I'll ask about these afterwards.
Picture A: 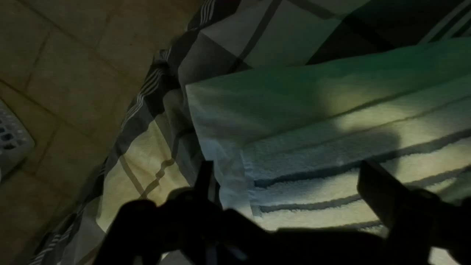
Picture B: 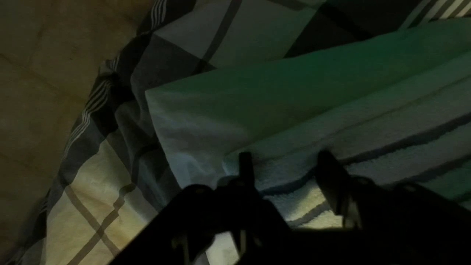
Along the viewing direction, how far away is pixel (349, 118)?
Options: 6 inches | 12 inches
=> 6 inches
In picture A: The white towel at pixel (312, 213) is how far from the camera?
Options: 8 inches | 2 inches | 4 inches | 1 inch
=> 8 inches
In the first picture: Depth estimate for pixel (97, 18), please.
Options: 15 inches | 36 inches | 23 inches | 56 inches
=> 36 inches
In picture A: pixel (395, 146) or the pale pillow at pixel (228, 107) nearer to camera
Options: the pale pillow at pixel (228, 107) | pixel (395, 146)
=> pixel (395, 146)
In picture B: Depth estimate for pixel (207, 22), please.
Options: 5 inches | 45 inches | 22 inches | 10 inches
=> 10 inches
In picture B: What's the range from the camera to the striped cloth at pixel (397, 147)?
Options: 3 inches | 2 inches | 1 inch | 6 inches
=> 6 inches
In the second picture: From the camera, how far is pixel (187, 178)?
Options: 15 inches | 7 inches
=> 7 inches
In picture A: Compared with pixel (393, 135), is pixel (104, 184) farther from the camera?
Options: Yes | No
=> Yes
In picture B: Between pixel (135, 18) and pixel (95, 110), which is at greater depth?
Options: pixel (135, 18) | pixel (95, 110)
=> pixel (135, 18)
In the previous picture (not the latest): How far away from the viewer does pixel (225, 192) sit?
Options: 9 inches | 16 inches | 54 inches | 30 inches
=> 9 inches
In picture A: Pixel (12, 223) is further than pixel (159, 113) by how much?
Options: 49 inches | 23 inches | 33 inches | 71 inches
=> 33 inches
